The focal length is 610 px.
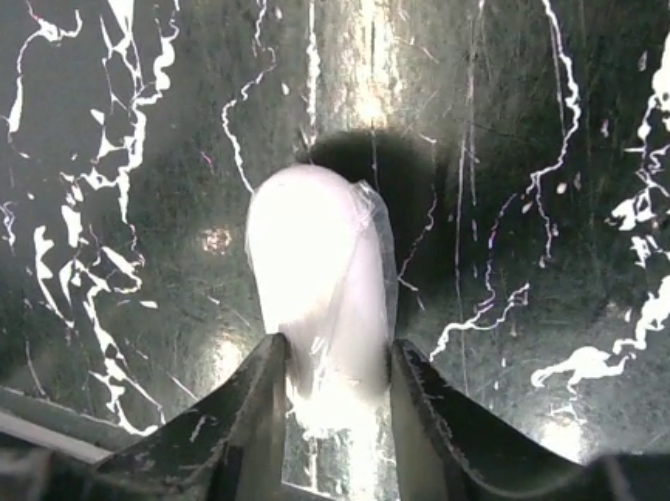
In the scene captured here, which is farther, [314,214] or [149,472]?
[314,214]

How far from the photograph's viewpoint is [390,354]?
0.478ft

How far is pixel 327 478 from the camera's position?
20.4 centimetres

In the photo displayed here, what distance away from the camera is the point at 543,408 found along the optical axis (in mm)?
159

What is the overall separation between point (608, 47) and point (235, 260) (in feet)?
0.364

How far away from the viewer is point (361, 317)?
0.137 m

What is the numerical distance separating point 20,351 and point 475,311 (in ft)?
0.613

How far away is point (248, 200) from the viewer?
0.551 feet

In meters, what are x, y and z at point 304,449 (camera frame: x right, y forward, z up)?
(-0.010, 0.202, -0.067)

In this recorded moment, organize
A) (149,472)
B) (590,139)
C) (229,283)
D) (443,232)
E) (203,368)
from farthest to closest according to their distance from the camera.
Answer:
(203,368) → (229,283) → (443,232) → (590,139) → (149,472)

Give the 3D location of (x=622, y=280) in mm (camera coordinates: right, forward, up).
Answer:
(66, 136, -7)

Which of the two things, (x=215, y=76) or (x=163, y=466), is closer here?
(x=163, y=466)

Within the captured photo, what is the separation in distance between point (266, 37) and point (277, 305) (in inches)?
2.51

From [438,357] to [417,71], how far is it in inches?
2.99

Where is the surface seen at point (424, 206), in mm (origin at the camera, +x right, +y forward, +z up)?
(22, 148, 11)

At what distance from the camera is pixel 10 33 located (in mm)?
176

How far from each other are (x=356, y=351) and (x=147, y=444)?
6.4cm

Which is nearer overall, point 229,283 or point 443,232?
point 443,232

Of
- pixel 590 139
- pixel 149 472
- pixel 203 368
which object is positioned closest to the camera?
pixel 149 472

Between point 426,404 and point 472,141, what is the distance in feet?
0.212

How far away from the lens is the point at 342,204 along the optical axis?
0.432 ft

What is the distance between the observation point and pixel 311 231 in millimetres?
134

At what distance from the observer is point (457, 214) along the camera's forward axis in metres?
0.146
